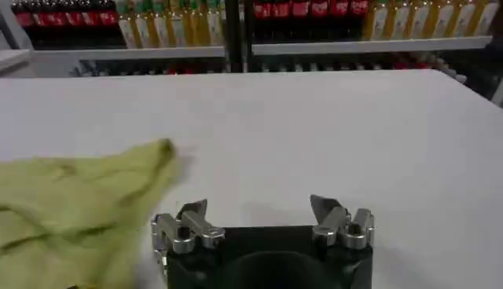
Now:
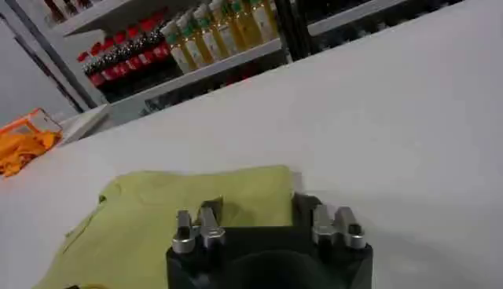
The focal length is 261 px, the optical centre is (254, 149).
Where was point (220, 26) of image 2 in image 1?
[174, 16]
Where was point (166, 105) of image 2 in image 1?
[101, 73]
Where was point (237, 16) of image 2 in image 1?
[193, 13]
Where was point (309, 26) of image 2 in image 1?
[254, 45]
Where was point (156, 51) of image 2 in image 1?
[102, 15]
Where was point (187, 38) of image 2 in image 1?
[139, 15]
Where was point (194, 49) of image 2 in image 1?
[143, 27]
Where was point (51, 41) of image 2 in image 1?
out of view
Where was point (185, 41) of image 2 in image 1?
[137, 17]
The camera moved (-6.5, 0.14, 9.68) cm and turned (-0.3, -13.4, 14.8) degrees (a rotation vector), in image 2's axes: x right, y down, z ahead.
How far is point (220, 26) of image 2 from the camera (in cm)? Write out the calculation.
Same point in image 1: (174, 16)
Lens distortion: small
Corrected for the turn = (174, 16) rotated by (0.3, 13.4, -14.8) degrees = (207, 38)
Shift in x = 207 − 220 = -13 px
Pixels from centre = 207 − 254 = -47 px
Depth = (focal length × move right − pixels from centre × move ahead) / shift = (261 × (-6.5) − (-47) × 9.68) / (-13) = (-1696.5 − (-454.96)) / (-13) = -1241.54 / (-13) = 95.5 cm
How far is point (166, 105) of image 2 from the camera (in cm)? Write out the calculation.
Same point in image 1: (101, 73)
Lens distortion: small
Corrected for the turn = (101, 73) rotated by (0.3, 13.4, -14.8) degrees = (161, 110)
Shift in x = 161 − 166 = -5 px, too small to triangulate
Depth by eye ≈ 128.1 cm
